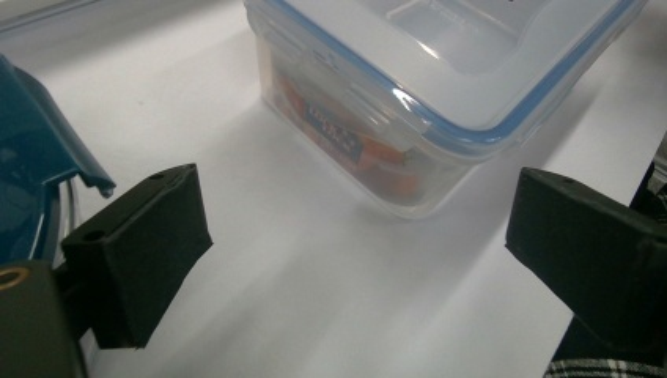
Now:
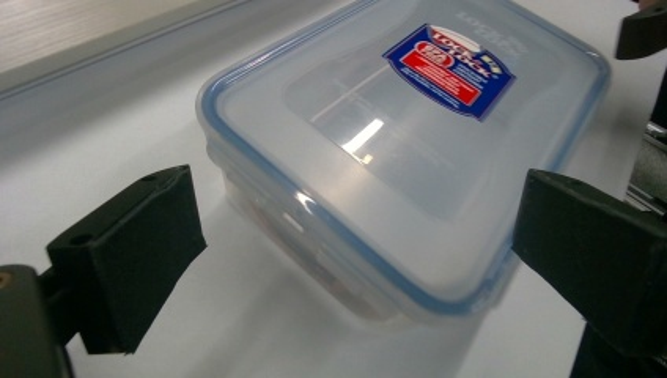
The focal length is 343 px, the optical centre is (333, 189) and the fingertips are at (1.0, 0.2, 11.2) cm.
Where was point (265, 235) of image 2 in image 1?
[295, 127]
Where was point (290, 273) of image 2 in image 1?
[320, 168]
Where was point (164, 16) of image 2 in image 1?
out of view
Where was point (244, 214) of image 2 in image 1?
[277, 110]
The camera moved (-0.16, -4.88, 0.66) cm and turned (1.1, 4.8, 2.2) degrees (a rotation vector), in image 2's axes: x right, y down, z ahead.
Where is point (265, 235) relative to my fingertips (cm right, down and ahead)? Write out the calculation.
Match in image 1: (295, 127)
Lens distortion: small
With the camera's turn undone = (295, 127) rotated by (-1.1, -4.8, -2.2) degrees = (263, 135)
Parallax in y = 135 − 235 = -100 px
Pixels from centre = 135 − 189 = -54 px
Depth = (focal length × move down − pixels from centre × move ahead) ÷ parallax = (343 × (-4.88) − (-54) × 0.66) ÷ (-100) = (-1673.84 − (-35.64)) ÷ (-100) = -1638.2 ÷ (-100) = 16.4 cm
Right of the camera = (x − centre x) × depth ÷ focal length = (265 − 333) × 16.4 ÷ 343 = -3.3 cm
Down from the camera = (y − centre y) × depth ÷ focal length = (235 − 189) × 16.4 ÷ 343 = 2.2 cm
Offset = (right, down, depth) − fingertips = (-3.3, 2.2, 16.4) − (1.0, 0.2, 11.2) = (-4.3, 2.0, 5.2) cm
Is that point where the fingertips would close? no
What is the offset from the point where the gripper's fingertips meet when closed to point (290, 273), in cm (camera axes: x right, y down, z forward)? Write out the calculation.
Match in image 1: (320, 168)
Lens distortion: small
With the camera's turn undone = (320, 168) rotated by (-1.1, -4.8, -2.2) degrees = (290, 176)
Parallax in y = 176 − 273 = -97 px
Pixels from centre = 176 − 189 = -13 px
Depth = (focal length × move down − pixels from centre × move ahead) ÷ parallax = (343 × (-4.88) − (-13) × 0.66) ÷ (-97) = (-1673.84 − (-8.58)) ÷ (-97) = -1665.26 ÷ (-97) = 17.2 cm
Right of the camera = (x − centre x) × depth ÷ focal length = (290 − 333) × 17.2 ÷ 343 = -2.2 cm
Down from the camera = (y − centre y) × depth ÷ focal length = (273 − 189) × 17.2 ÷ 343 = 4.2 cm
Offset = (right, down, depth) − fingertips = (-2.2, 4.2, 17.2) − (1.0, 0.2, 11.2) = (-3.2, 4.0, 6.0) cm
Is that point where the fingertips would close? no
